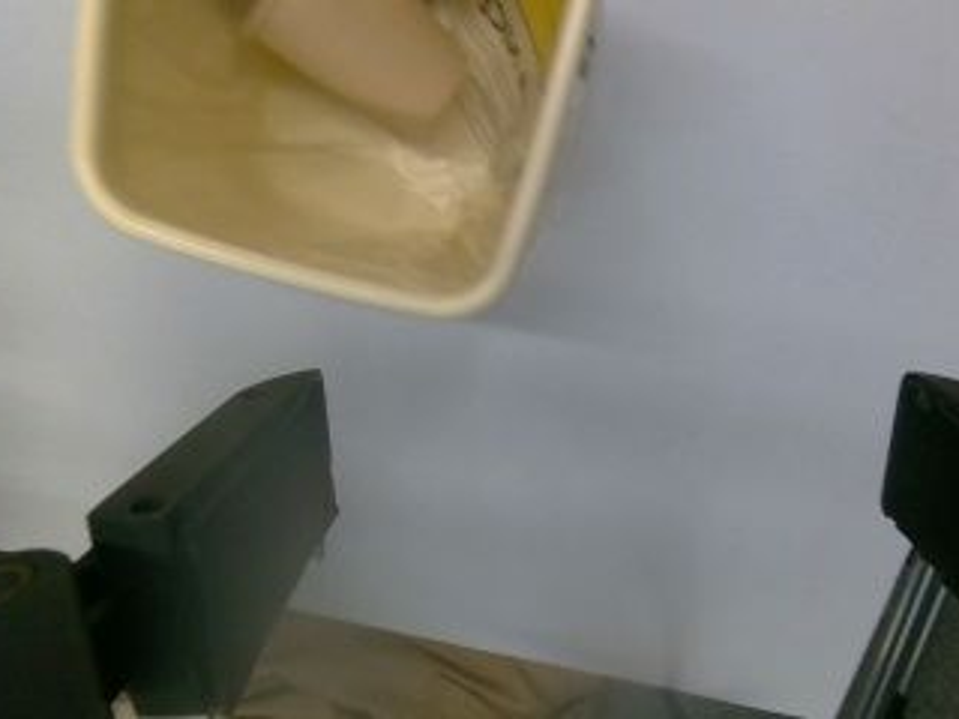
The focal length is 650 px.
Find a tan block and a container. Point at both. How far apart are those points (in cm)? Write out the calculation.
Tan block: pixel (364, 52), depth ≈ 33.3 cm
Container: pixel (139, 226), depth ≈ 22.6 cm
Difference in the image plane ≈ 12.1 cm
Depth difference = 33.3 − 22.6 = 10.7 cm
Straight-line distance = √(difference in the image plane² + depth difference²) = √(12.1² + 10.7²) = 16.2 cm
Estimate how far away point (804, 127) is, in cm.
35.6
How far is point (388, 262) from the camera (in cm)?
32.3
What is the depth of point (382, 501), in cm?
40.8
